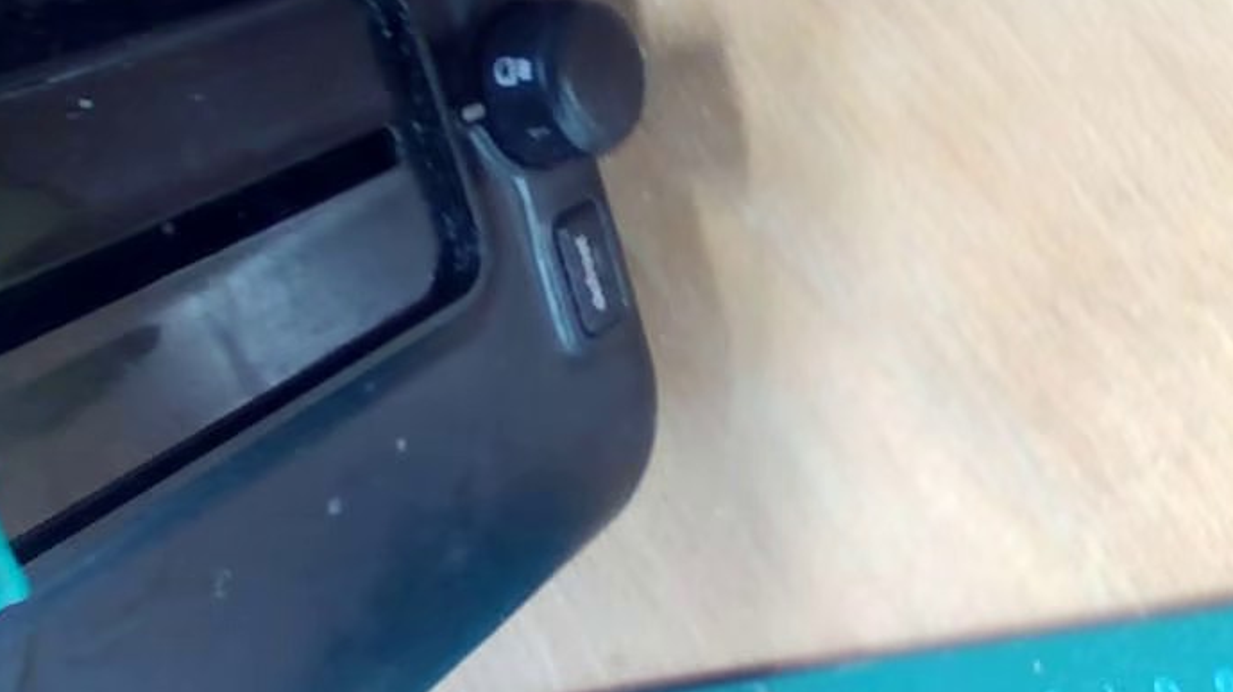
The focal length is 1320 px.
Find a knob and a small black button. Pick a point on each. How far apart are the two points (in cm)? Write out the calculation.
Knob: at (559, 43), depth ≈ 28.0 cm
Small black button: at (582, 231), depth ≈ 30.7 cm
Offset across the image ≈ 4.1 cm
Depth offset = 30.7 - 28.0 = 2.7 cm
Distance = √(offset across the image² + depth offset²) = √(4.1² + 2.7²) = 4.9 cm
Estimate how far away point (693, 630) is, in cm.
39.9
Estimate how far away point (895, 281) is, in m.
0.32
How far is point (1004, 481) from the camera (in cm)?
32.0
